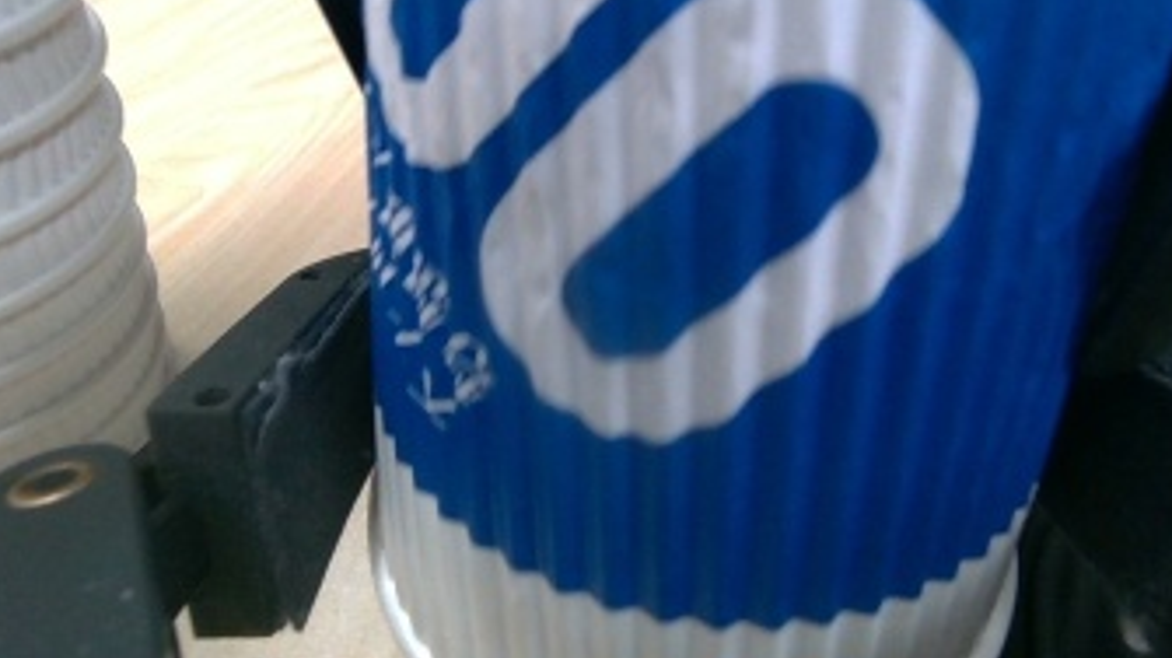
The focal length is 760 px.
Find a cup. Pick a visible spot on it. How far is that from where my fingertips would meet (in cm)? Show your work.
Where the fingertips would meet: at (673, 292), depth ≈ 11.4 cm
Cup: at (771, 50), depth ≈ 4.1 cm
Ahead = object depth - fingertip depth = 4.1 - 11.4 = -7.3 cm
Right of the fingertips ≈ -0.1 cm
Down from the fingertips ≈ -1.8 cm
Straight-line distance = √(ahead² + right² + down²) = √((-7.3)² + (-0.1)² + (-1.8)²) = 7.5 cm
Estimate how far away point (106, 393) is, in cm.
15.7
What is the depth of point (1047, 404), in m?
0.056
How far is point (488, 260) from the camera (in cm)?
5.0
